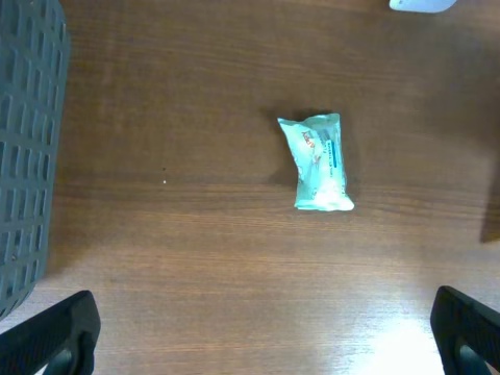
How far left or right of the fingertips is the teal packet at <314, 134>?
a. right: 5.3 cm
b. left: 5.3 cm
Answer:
a
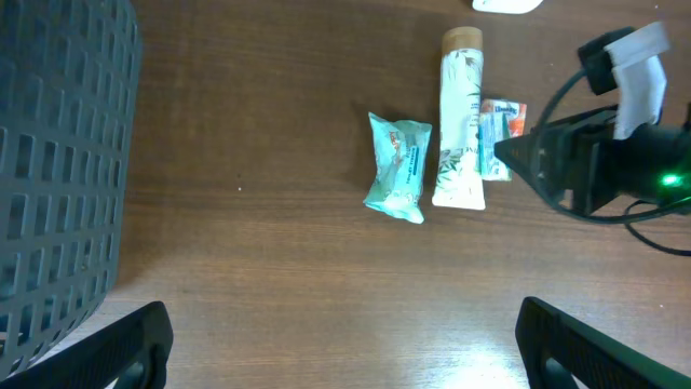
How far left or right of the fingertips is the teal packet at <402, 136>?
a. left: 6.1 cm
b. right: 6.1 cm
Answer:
b
